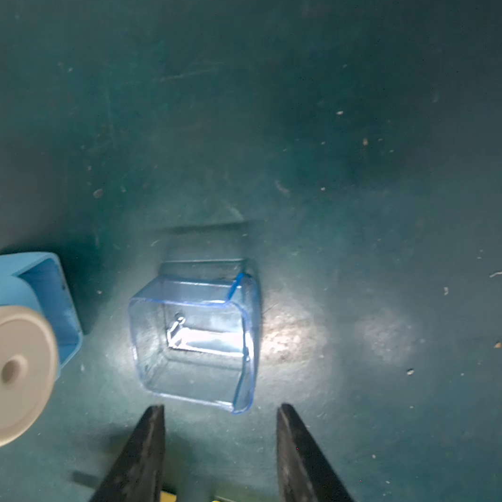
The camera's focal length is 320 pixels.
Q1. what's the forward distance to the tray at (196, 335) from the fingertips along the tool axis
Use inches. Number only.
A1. 2.9

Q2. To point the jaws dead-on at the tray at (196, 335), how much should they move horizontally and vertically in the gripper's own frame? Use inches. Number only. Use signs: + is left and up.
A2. [0.3, -1.2]

